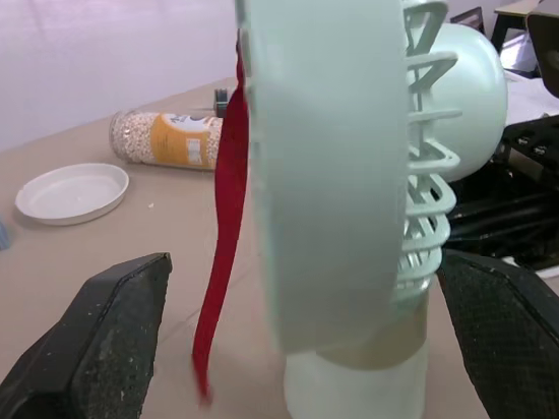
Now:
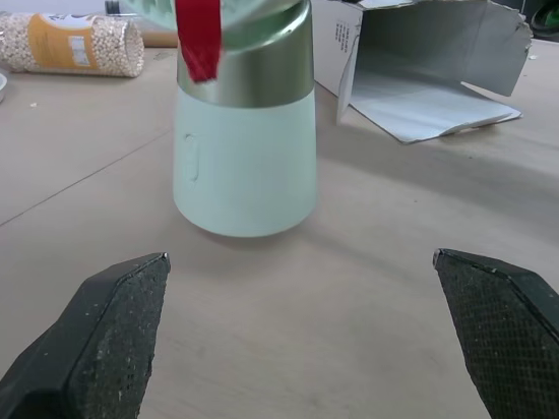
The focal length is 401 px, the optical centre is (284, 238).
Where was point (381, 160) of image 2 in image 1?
hidden
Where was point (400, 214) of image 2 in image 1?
hidden
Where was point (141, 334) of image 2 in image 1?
on the gripper
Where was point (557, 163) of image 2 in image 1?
out of view
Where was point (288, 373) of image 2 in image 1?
out of view
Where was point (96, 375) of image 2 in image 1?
on the gripper
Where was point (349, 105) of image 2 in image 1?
hidden
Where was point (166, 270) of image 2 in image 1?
on the gripper
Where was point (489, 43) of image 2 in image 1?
hidden
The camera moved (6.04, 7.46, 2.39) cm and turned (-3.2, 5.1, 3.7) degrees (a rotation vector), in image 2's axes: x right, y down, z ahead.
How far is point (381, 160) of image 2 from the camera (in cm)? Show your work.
Match in image 1: hidden, so can't triangulate
Estimated depth ≈ 31.0 cm
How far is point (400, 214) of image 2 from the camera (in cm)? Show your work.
Match in image 1: hidden, so can't triangulate
Estimated depth ≈ 25.6 cm
